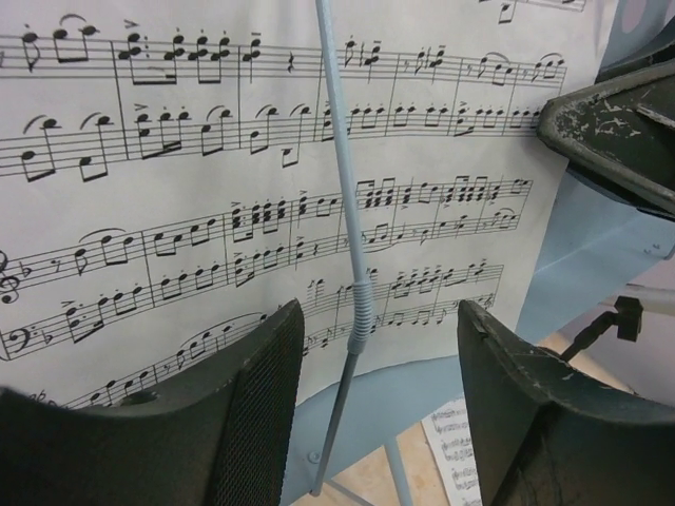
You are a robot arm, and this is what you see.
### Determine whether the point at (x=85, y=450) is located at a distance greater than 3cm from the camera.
Yes

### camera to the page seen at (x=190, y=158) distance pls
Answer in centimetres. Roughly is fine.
11cm

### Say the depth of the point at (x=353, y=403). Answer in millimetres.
189mm

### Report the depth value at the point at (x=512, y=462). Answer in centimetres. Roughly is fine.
9cm

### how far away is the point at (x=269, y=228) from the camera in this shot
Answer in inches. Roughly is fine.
5in

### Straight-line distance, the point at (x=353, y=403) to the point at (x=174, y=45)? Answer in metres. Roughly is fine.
0.15m

